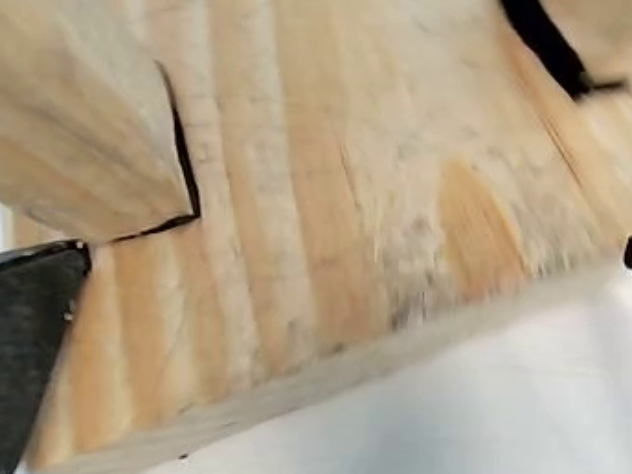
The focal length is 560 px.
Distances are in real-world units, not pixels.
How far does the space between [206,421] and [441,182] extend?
0.204ft

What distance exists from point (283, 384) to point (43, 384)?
0.124 feet

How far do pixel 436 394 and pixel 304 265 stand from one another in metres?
0.040

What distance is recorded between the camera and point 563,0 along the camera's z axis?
0.382ft

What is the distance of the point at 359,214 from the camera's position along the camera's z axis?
0.347ft

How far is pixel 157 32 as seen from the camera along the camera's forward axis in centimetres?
13.1

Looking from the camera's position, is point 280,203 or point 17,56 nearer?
point 17,56

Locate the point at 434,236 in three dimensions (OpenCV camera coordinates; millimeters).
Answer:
(22, 0, 103)

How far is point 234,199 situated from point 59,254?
0.031 metres

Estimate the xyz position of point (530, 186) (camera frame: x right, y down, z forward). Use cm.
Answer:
(4.2, -1.0, 10.8)

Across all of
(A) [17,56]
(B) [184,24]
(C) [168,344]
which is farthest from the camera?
(B) [184,24]

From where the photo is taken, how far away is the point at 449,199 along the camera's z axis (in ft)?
0.350

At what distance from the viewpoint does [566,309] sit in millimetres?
118

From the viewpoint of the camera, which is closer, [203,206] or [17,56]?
[17,56]

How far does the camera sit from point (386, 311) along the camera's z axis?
9.7 centimetres

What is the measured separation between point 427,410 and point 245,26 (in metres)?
0.095

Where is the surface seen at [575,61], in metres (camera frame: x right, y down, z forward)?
(0.057, -0.039, 0.120)

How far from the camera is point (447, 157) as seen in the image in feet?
0.365

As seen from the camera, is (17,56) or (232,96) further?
(232,96)

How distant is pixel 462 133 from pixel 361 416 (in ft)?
0.201

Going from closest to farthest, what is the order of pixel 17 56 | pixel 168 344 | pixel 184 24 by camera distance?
1. pixel 17 56
2. pixel 168 344
3. pixel 184 24

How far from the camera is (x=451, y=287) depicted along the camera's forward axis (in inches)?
3.90

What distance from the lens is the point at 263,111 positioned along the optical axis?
0.119 meters
